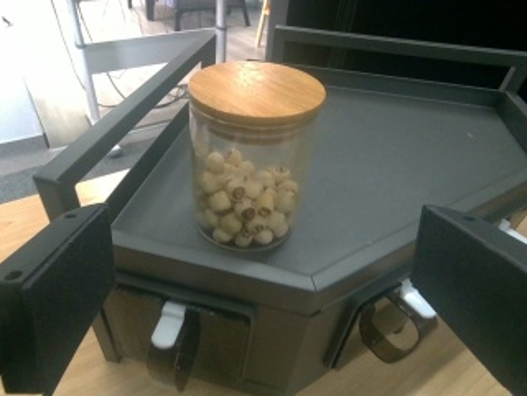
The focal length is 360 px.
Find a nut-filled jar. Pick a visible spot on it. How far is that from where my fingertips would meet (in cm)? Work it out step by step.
Where the fingertips would meet: pixel (262, 222), depth ≈ 11.4 cm
Nut-filled jar: pixel (254, 155), depth ≈ 15.5 cm
Forward = object depth − fingertip depth = 15.5 − 11.4 = 4.1 cm
Right of the fingertips ≈ 0.0 cm
Down from the fingertips ≈ -2.6 cm
Straight-line distance = √(forward² + right² + down²) = √(4.1² + 0.0² + (-2.6)²) = 4.9 cm
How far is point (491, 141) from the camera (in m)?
0.29
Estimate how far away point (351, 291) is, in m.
0.17
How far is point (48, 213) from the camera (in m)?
0.16
